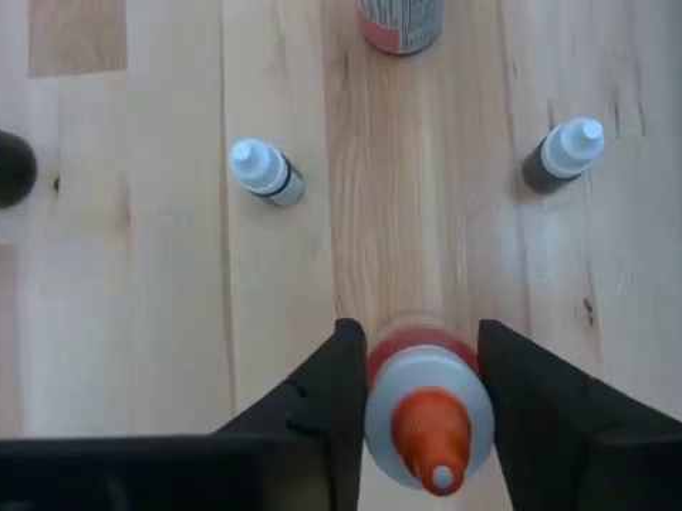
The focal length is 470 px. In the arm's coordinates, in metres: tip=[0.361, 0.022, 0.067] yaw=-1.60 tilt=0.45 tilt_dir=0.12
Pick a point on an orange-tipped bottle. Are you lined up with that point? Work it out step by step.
Orange-tipped bottle: pixel (429, 413)
Spot straight below the gripper: (422, 336)
Offset right in the image ≈ 0.001 m
Offset up in the image ≈ -0.012 m
Image right, in the arm's axes = (cos(yaw), sin(yaw)) = (cos(-1.60), sin(-1.60)) = (-0.029, -1.000)
Image up, in the arm's axes = (-sin(yaw), cos(yaw)) = (1.000, -0.029)
Move = offset right · image right + offset up · image up = 0.001 · (-0.029, -1.000) + (-0.012) · (1.000, -0.029) = (-0.012, -0.001) m
New position = tip + move = (0.361, 0.022) + (-0.012, -0.001) = (0.349, 0.021) m
Length of the move = √((-0.012)² + (-0.001)²) = 0.012 m
Lined up (within 0.02 m)? 0.012 < 0.02, so yes
